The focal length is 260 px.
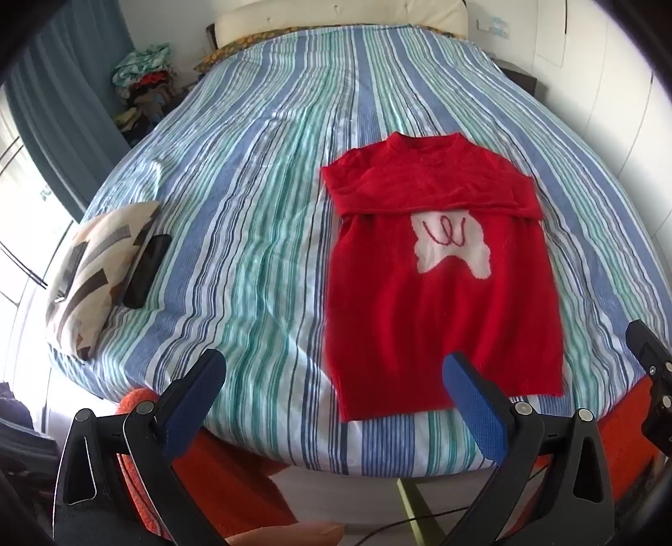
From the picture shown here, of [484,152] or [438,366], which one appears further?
[484,152]

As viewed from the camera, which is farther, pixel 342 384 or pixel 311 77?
pixel 311 77

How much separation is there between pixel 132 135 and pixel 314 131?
1740 mm

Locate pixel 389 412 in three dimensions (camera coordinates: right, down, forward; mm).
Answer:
(60, 140, 236)

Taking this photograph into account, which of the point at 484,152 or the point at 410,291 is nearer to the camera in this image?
the point at 410,291

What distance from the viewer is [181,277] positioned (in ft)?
1.26

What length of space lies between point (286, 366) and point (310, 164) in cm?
38.4

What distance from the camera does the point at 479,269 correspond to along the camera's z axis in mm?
302

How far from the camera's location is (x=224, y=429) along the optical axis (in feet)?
0.82

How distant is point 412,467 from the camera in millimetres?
203

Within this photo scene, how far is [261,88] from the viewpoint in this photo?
35.06 inches

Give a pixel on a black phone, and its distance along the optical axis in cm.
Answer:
(147, 271), 40.7 cm

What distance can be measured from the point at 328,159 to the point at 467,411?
49.3 centimetres

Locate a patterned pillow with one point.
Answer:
(93, 269)

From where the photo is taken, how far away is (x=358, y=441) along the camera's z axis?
0.23 metres

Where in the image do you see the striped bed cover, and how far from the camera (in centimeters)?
(261,219), 41.7 centimeters

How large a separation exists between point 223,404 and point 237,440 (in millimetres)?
48

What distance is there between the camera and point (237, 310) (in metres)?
0.34

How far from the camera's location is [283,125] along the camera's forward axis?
23.83 inches

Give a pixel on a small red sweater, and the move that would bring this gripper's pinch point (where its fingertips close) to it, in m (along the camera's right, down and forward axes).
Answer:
(445, 303), offset (0.138, -0.004, 0.159)

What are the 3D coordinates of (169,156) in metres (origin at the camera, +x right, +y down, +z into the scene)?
(-0.533, -0.397, 0.657)
